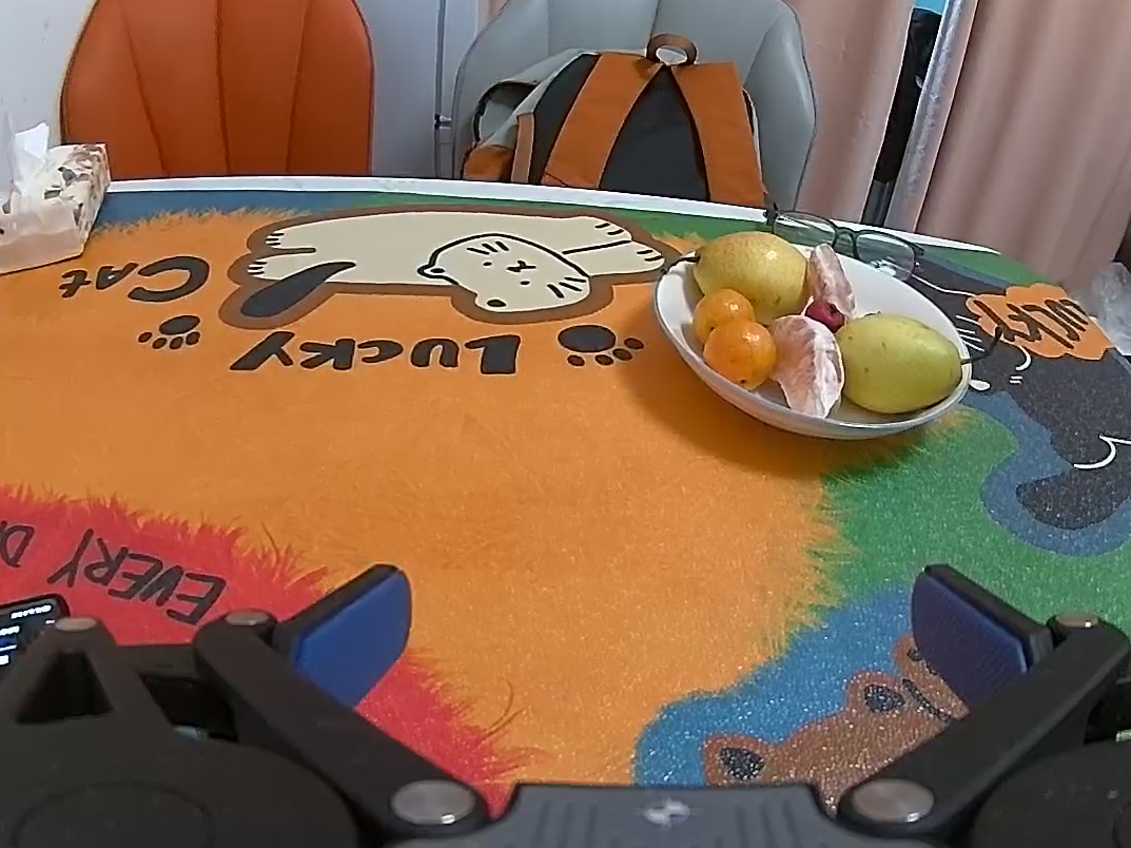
Taking its longest dimension, the round yellow fruit at <756, 265> measures about 7.4 cm.
Comparing how far the round yellow fruit at <756, 265> and the backpack at <616, 122> are from the camera, the nearer is the round yellow fruit.
From the image, the width of the small orange at <738, 351> is estimated at 4.2 cm.
